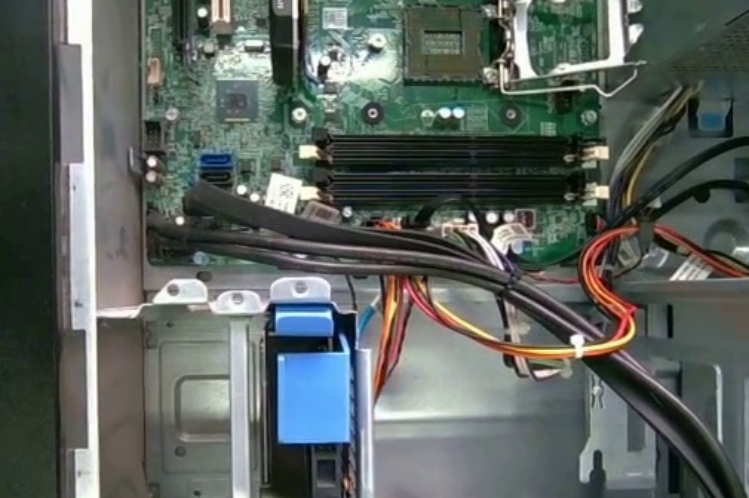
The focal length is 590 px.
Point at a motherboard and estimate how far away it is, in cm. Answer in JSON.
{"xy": [321, 77], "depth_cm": 30.9}
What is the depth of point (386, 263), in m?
0.245
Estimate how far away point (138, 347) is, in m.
0.309
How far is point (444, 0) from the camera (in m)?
0.312
